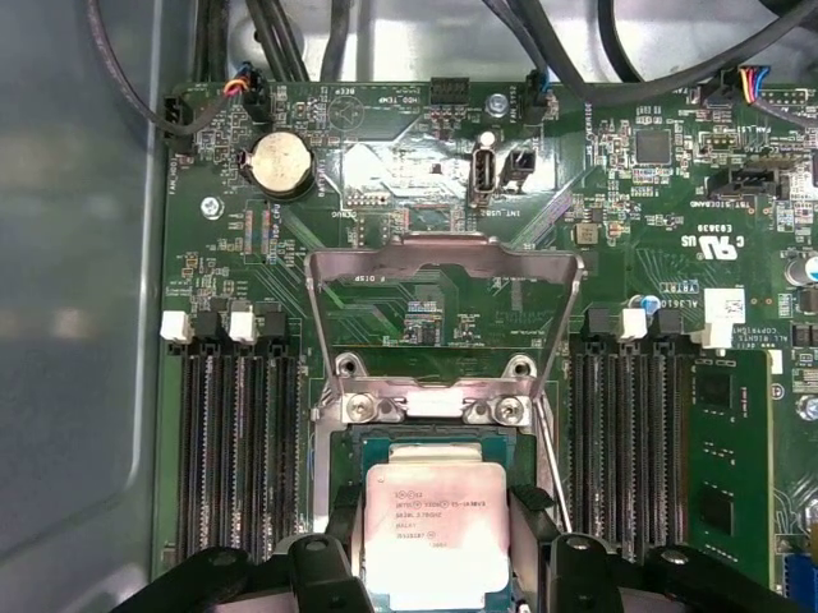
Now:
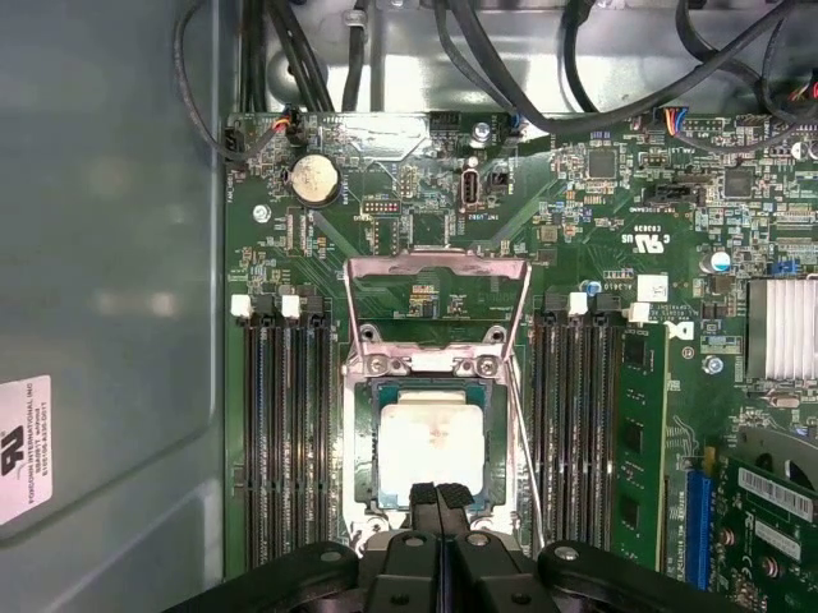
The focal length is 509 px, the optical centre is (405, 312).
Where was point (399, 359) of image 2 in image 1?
[390, 400]
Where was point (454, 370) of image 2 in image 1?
[464, 416]
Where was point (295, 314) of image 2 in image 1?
[248, 337]
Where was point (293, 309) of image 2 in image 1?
[244, 330]
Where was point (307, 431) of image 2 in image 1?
[265, 497]
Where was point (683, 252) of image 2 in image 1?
[762, 258]
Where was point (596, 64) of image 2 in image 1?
[637, 30]
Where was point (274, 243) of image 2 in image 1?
[227, 246]
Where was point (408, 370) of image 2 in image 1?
[402, 416]
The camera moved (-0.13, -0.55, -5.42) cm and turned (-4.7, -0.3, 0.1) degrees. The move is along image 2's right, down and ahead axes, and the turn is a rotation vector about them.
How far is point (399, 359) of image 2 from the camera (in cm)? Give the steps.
In image 1: (390, 400)
Lens distortion: small
Without the rotation = (390, 400) rotated by (4.7, 0.3, -0.1) degrees = (393, 358)
Disparity in x = 393 − 399 = -6 px, too small to triangulate
Estimated depth ≈ 20.9 cm
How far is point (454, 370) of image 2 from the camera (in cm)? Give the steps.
In image 1: (464, 416)
Lens distortion: small
Without the rotation = (464, 416) rotated by (4.7, 0.3, -0.1) degrees = (466, 373)
Disparity in x = 466 − 454 = 12 px
Pixels from centre = 466 − 405 = 61 px
Depth = (focal length × move right − pixels from centre × move ahead) ÷ disparity = (509 × (-0.13) − 61 × (-5.42)) ÷ 12 = (-66.17 − (-330.62)) ÷ 12 = 264.45 ÷ 12 = 22.0 cm
